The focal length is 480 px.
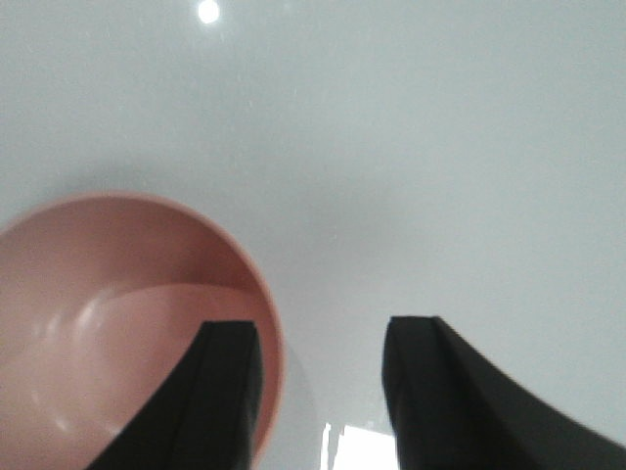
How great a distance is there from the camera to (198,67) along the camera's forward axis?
0.260 m

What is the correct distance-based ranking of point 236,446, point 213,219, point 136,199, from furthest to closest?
point 213,219, point 136,199, point 236,446

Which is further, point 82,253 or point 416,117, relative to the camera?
point 416,117

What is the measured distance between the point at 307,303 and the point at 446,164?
105 millimetres

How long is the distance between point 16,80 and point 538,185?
28.0cm

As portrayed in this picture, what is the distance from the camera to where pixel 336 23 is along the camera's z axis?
0.265m

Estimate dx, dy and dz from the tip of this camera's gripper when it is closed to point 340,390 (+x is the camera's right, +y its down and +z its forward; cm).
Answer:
(1.2, 5.2, 12.6)

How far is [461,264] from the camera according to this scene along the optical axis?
0.252 metres

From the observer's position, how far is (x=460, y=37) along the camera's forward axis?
267mm

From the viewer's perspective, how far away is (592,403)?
0.246 metres

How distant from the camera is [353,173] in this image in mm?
256

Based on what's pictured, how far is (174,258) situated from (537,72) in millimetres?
215

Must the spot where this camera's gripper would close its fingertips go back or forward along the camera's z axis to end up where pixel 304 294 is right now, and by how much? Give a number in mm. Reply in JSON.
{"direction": "forward", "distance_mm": 131}

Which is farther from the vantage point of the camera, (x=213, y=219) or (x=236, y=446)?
(x=213, y=219)

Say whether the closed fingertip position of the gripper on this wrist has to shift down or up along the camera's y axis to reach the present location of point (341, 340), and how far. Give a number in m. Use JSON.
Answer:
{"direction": "down", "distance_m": 0.028}

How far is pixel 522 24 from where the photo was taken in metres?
0.268

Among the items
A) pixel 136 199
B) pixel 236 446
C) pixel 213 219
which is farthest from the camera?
pixel 213 219

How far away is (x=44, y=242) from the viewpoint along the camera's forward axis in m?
0.190

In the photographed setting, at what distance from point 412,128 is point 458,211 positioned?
0.166 ft

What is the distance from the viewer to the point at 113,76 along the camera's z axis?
256 mm

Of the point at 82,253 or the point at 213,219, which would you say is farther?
the point at 213,219

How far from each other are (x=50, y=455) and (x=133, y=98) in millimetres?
173

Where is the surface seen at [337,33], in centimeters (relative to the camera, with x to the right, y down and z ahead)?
(1.5, -10.4, 26.4)

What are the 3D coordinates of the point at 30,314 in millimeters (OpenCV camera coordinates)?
(-119, 39, 208)

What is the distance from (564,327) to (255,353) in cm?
20.8

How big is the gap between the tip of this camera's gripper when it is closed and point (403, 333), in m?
0.022

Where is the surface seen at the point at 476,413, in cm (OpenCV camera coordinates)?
(2.7, 3.1, 7.9)
